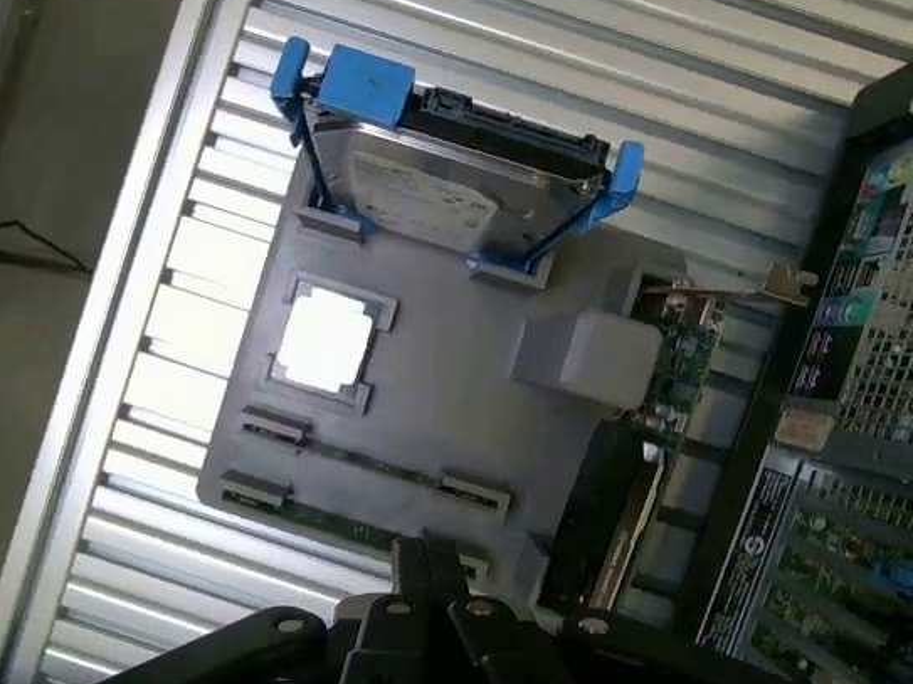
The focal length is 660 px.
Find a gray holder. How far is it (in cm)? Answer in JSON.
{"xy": [427, 402], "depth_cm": 35.5}
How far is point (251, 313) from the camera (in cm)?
35.9
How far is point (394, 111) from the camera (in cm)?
20.0
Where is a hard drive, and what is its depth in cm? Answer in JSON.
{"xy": [417, 202], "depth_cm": 27.3}
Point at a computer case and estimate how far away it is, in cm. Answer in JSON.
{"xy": [848, 503], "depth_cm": 30.2}
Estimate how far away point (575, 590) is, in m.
0.296
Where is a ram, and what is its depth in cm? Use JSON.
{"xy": [332, 525], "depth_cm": 34.4}
